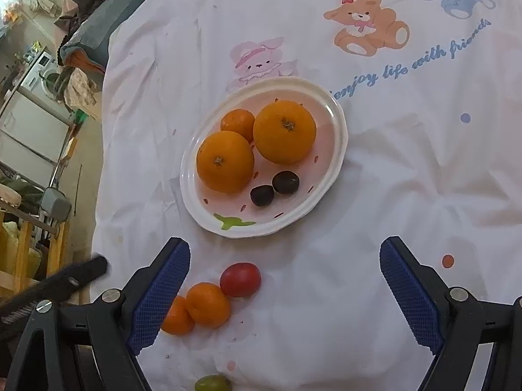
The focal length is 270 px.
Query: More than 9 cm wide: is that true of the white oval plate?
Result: Yes
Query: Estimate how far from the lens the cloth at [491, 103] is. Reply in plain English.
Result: In camera coordinates, the cloth at [491, 103] has a depth of 19.7 cm.
